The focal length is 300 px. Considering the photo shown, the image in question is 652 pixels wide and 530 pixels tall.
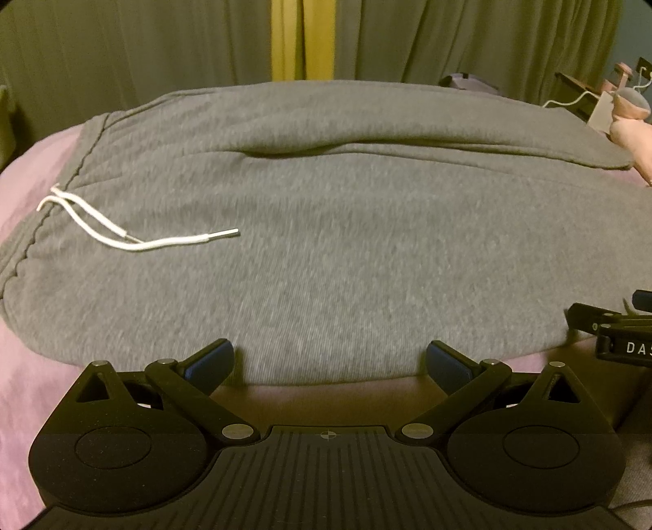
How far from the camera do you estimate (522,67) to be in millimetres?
905

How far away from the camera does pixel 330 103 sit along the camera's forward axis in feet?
0.834

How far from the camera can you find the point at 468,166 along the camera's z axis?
0.780 feet

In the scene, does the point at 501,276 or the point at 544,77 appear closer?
the point at 501,276

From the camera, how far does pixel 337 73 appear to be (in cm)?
93.2

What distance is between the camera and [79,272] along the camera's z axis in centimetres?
16.8

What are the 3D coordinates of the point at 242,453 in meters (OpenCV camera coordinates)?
(-0.018, 0.038, 0.052)

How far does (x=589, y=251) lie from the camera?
0.635 feet

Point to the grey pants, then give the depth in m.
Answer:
(326, 245), 0.183 m

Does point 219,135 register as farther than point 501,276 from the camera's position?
Yes

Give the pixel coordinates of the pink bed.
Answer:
[25,391]

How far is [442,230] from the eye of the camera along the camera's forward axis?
198 mm

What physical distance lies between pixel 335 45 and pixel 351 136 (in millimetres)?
905

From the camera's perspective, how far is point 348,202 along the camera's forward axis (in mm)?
201

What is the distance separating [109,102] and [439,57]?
135.1 centimetres

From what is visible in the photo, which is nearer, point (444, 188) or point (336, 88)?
point (444, 188)

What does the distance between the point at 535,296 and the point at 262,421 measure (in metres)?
0.180

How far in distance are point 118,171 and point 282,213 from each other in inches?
7.04

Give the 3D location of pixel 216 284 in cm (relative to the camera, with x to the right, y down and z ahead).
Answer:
(-6.3, 0.9, 16.1)
